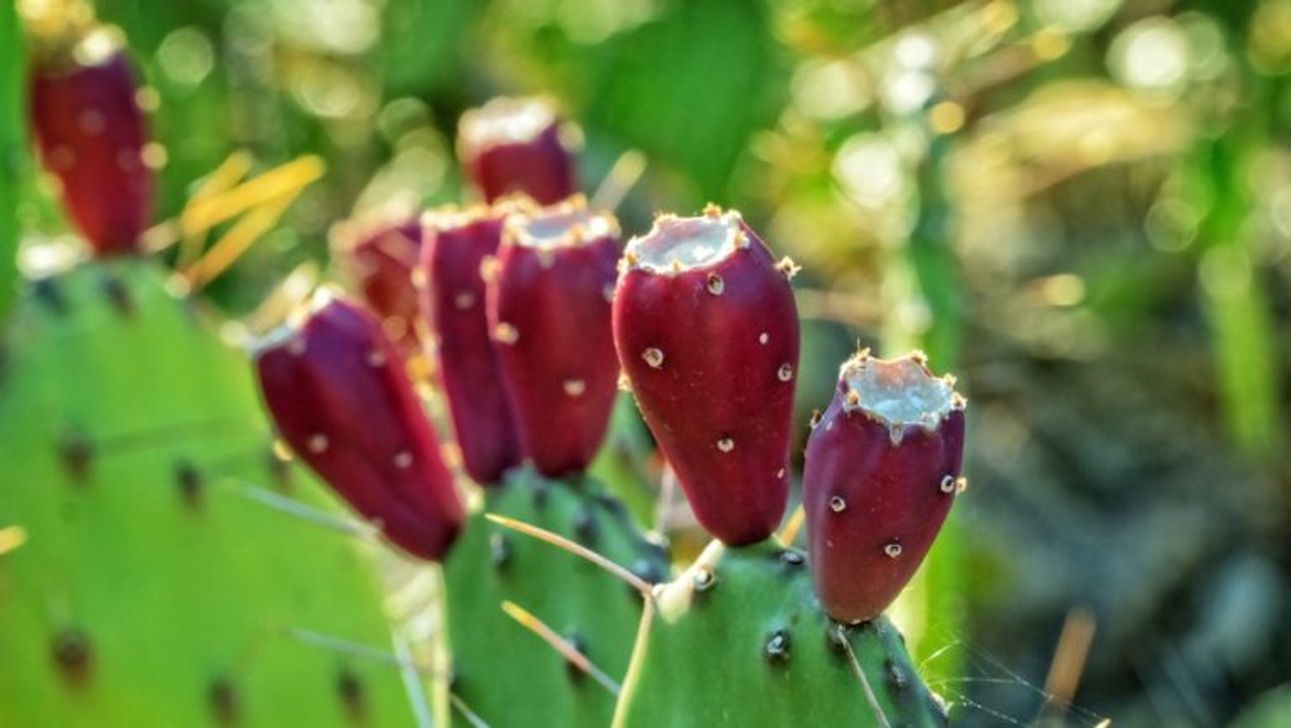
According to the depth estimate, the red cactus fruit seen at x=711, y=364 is 54.2 cm from the camera.
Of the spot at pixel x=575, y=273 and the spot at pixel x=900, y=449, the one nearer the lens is the spot at pixel x=900, y=449.
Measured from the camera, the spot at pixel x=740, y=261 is 53.7 cm away.
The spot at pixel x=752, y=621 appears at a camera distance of 56.2 cm.
